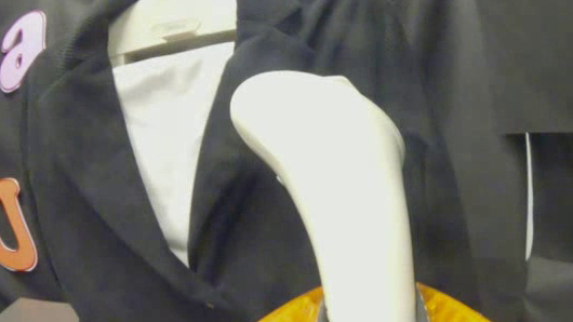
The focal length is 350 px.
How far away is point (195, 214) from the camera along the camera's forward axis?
0.25 metres

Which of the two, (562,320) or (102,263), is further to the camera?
(562,320)

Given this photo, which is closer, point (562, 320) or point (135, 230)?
point (135, 230)

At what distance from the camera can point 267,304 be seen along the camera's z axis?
0.844 ft

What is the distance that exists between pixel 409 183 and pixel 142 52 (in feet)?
0.88

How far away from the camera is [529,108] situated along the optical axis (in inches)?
22.37

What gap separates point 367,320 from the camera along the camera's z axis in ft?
0.34

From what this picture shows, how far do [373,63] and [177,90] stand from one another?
16.1 centimetres

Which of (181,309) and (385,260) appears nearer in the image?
(385,260)

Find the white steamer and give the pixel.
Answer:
(335, 188)

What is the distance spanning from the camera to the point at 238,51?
0.828 ft

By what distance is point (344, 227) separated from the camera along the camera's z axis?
4.61 inches

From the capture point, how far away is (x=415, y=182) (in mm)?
259

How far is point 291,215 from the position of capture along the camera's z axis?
0.26 meters

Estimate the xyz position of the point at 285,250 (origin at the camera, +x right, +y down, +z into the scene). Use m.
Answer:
(-0.003, 0.077, 0.258)

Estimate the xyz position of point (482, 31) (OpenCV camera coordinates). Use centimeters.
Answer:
(44.5, -35.6, 67.1)

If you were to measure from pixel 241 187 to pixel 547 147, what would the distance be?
69.1 cm

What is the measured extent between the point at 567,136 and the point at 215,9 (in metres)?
0.69
